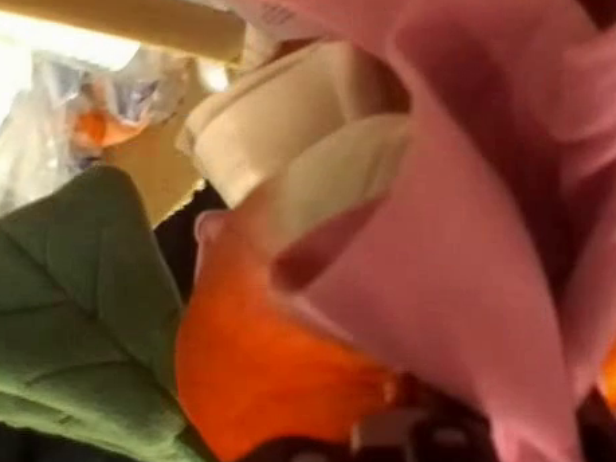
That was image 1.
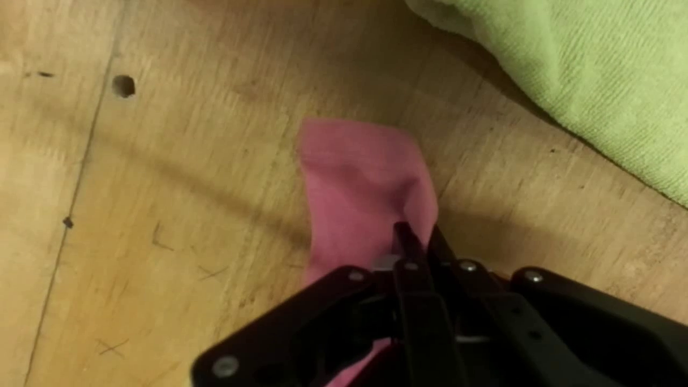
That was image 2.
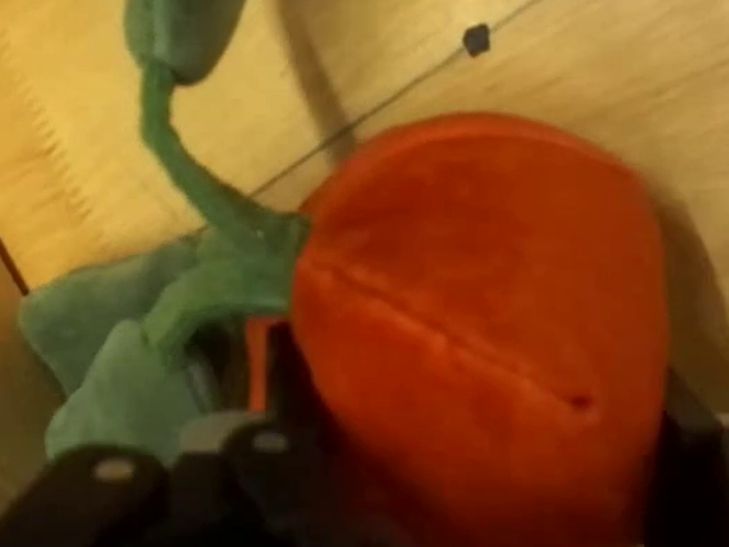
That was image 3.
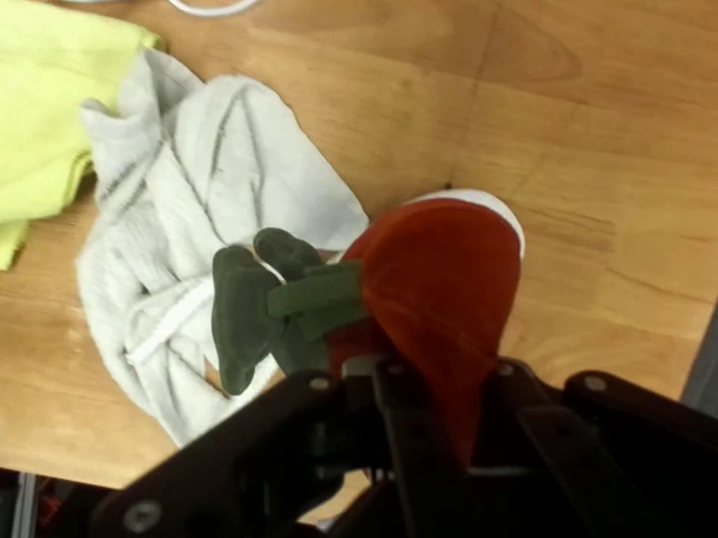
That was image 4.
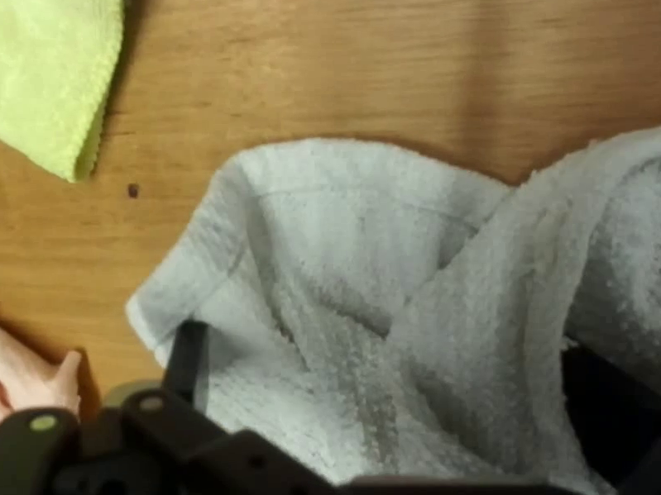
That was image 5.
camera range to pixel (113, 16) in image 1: 405 mm.
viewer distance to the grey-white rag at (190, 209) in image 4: 369 mm.
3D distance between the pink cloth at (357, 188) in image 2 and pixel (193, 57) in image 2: 86 mm.
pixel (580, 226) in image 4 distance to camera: 431 mm.
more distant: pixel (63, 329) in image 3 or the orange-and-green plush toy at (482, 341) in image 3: Pixel (63, 329) in image 3.
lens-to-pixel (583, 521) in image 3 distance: 137 mm.
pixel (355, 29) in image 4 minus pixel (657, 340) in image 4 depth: -74 mm.
